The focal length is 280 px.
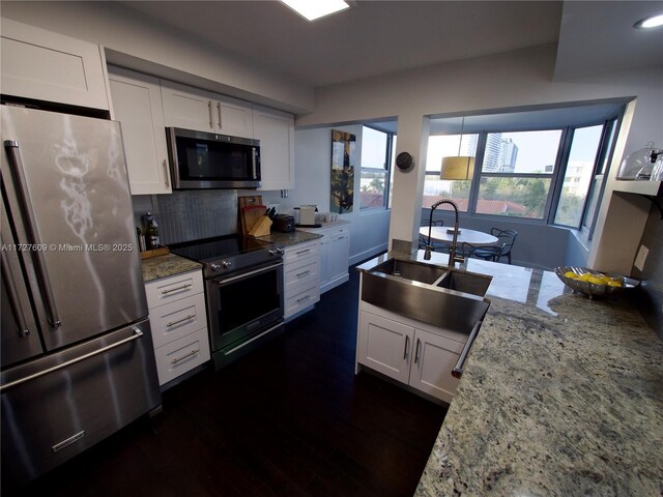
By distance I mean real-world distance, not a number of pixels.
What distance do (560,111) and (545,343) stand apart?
12.8 ft

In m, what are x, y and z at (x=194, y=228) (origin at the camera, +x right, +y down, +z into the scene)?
(-1.29, -0.19, 2.65)

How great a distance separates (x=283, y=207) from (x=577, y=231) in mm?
4329

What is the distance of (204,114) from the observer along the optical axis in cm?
230

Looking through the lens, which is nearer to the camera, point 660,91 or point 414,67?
point 660,91

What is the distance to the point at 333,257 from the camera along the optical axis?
3697 mm

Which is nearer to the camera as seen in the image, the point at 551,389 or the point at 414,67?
the point at 551,389

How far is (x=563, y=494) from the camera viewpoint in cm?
60

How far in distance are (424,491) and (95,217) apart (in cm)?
170

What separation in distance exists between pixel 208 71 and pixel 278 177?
116cm

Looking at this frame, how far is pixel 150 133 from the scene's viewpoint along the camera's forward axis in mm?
2020

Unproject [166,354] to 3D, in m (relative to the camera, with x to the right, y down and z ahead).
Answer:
(-1.13, 0.73, 1.92)

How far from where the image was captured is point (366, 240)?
5.30 m

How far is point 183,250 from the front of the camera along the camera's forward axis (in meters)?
2.39

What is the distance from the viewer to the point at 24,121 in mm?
1146

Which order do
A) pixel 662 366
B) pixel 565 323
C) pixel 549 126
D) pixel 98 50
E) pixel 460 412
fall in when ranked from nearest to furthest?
pixel 460 412
pixel 662 366
pixel 565 323
pixel 98 50
pixel 549 126

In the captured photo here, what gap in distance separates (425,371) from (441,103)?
207 centimetres

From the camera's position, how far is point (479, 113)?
2.27 m

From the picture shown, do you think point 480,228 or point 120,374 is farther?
point 480,228

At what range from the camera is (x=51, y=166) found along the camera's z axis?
1.23 metres

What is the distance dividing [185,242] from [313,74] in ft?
6.36

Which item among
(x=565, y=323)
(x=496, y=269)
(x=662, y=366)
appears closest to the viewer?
(x=662, y=366)

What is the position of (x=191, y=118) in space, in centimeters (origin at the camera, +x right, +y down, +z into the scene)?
(-111, -103, 223)
